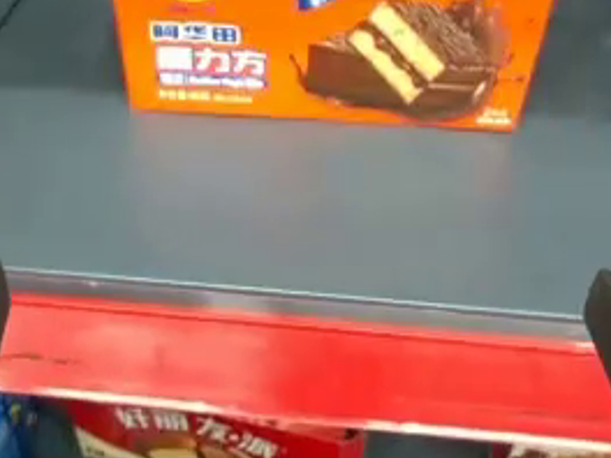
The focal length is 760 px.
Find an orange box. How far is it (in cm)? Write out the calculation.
Position in the image: (336, 8)
Edge pixels: (116, 13), (549, 13)
Span in pixels = 549 - 116 = 433 px
Real span ≈ 18.5 cm
Depth = focal length × real span / span in pixels = 760 × 18.5 / 433 = 32.5 cm
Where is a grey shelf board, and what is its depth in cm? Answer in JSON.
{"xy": [399, 218], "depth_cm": 31.3}
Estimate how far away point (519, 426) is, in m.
0.29
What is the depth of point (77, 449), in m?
0.69
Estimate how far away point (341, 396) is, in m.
0.29
